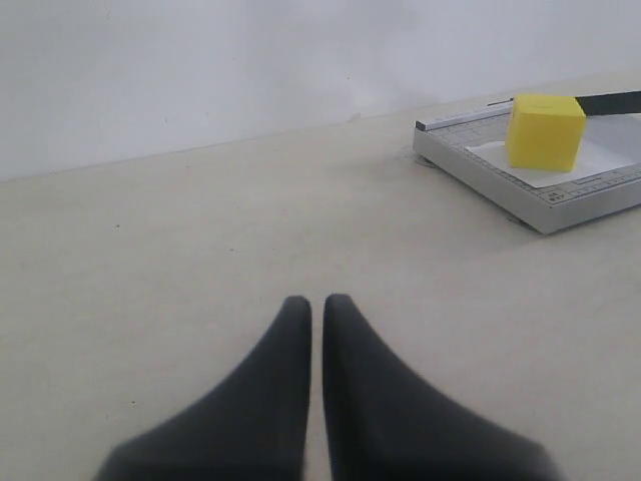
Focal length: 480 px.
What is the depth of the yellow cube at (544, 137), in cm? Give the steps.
Actual span ≈ 8.0 cm
Opposite edges: (542, 168), (549, 95)
Span in the image = √((549 − 542)² + (168 − 95)²) = 73 px
Depth = focal length × actual span / span in the image = 480 × 8.0 / 73 = 52.6 cm
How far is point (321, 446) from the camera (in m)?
0.28
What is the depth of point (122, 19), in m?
0.56
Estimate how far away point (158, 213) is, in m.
0.52
